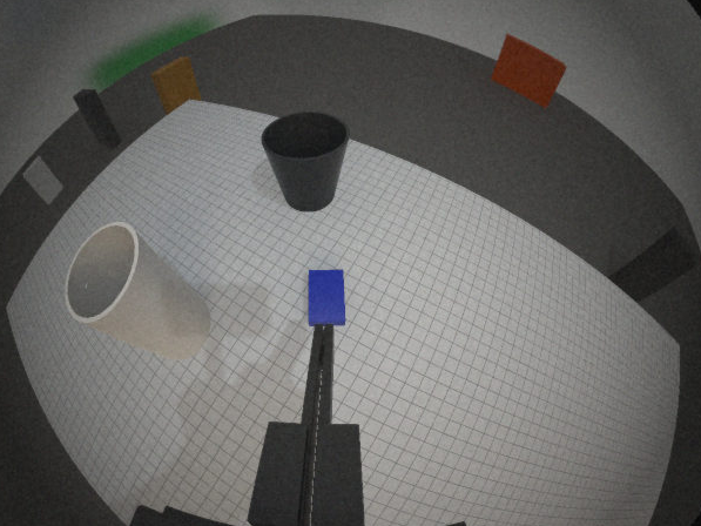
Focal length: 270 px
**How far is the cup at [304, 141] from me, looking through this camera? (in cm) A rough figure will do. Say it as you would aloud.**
twenty-seven centimetres

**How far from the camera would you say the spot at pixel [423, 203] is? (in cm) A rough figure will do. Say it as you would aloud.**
thirty centimetres

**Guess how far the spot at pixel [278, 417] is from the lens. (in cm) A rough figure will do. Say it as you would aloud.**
eighteen centimetres

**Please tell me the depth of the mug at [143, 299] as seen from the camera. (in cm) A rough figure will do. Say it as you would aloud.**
twelve centimetres

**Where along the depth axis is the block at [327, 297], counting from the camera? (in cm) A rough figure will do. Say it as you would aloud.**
twenty-two centimetres

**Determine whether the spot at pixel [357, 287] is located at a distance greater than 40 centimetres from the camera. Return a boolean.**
false

